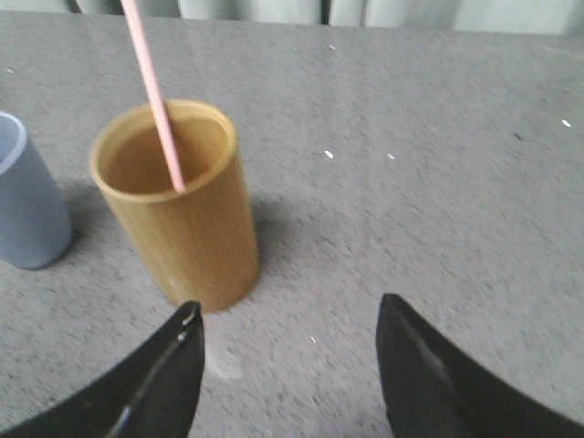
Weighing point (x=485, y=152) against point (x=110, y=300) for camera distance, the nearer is point (x=110, y=300).
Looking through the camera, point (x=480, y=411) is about 6.5 cm away.
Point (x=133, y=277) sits 35.0 cm from the camera.
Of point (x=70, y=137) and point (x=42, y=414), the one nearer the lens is point (x=42, y=414).
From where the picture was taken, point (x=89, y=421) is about 6.4 cm away.
